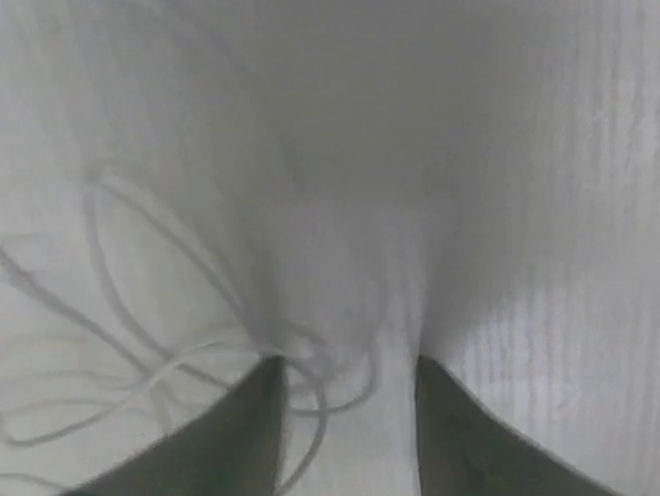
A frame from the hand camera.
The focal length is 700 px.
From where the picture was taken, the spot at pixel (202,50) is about 12.9 cm away.
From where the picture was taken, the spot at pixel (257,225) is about 14.4 cm away.
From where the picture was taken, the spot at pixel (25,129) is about 14.4 cm away.
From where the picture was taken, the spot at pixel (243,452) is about 9.9 cm away.
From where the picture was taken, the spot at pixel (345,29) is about 12.3 cm away.
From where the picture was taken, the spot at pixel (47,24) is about 13.2 cm away.
